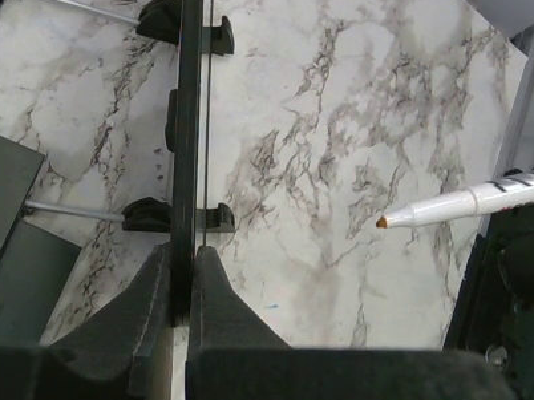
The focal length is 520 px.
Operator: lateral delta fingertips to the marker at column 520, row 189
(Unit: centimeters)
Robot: 10.3 cm to the right
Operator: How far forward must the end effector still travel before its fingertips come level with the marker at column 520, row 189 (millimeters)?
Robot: About 22 mm
